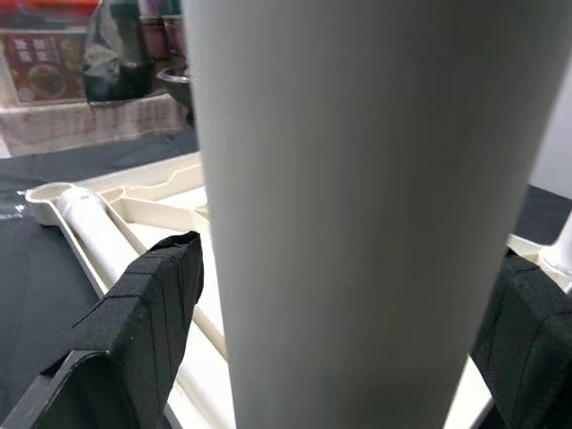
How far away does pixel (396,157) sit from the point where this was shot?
~2.2 in.
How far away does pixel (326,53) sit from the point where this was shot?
~2.0 in.
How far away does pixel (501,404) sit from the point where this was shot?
~3.0 in.
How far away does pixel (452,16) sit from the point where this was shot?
~1.9 in.
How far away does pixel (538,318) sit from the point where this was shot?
~2.6 in.
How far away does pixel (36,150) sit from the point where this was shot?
~41.4 in.
